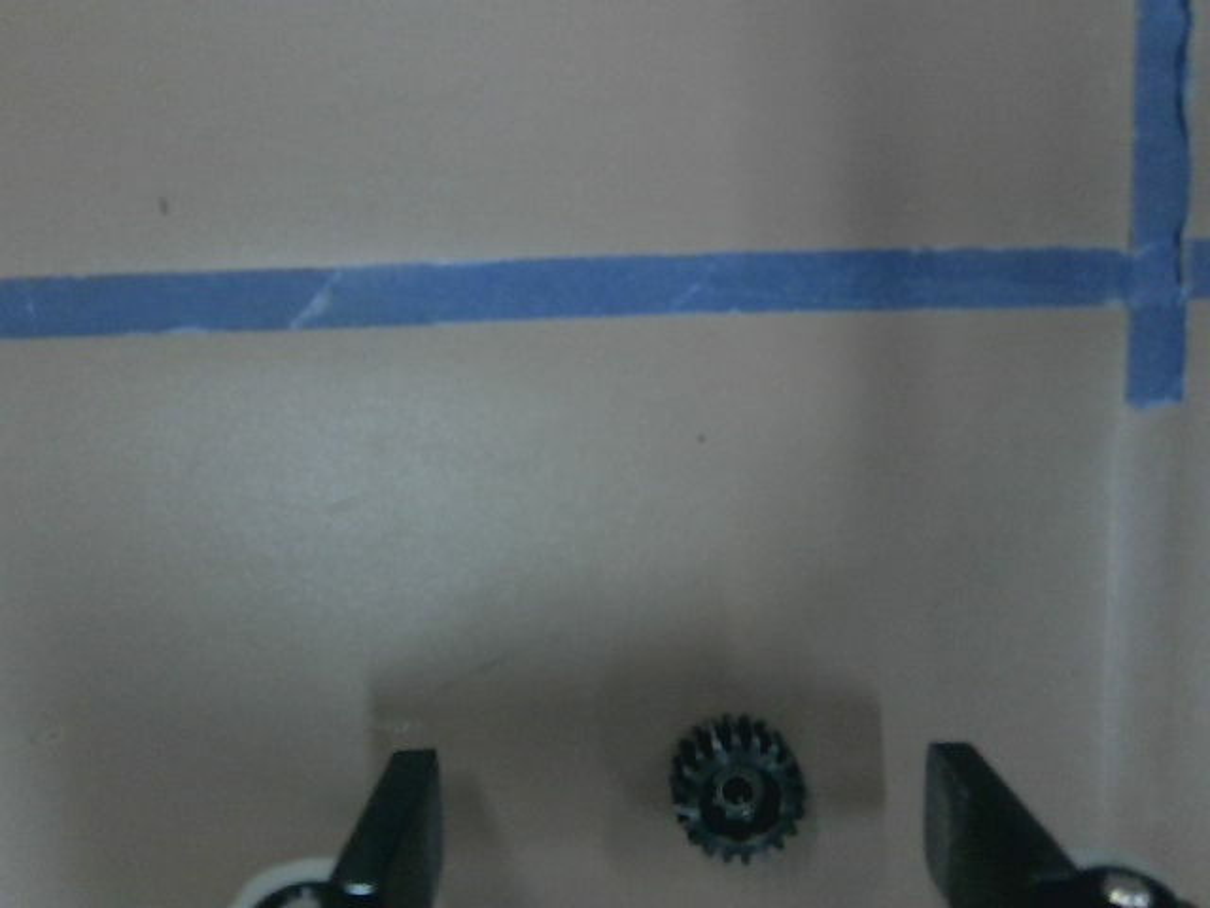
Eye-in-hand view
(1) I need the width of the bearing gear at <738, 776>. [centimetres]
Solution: ~2.2 centimetres
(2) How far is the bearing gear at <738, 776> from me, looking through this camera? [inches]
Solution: ~5.8 inches
